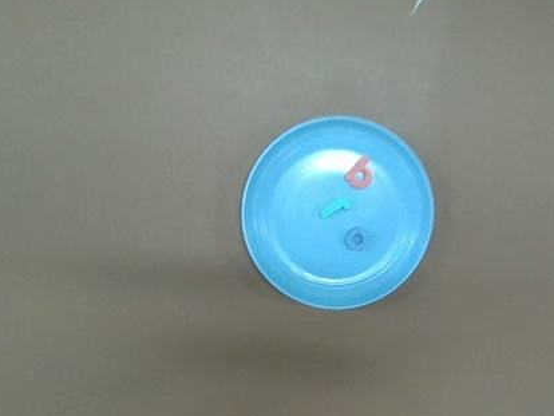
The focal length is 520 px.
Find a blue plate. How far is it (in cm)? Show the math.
Location: (336, 213)
Edge pixels: (241, 212), (432, 212)
Apparent size = 432 − 241 = 191 px
Real size ≈ 19.8 cm
Distance = focal length × real size ÷ apparent size = 520 × 19.8 ÷ 191 = 53.9 cm
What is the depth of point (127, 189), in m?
0.542
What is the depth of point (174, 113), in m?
0.530
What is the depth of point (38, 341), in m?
0.569
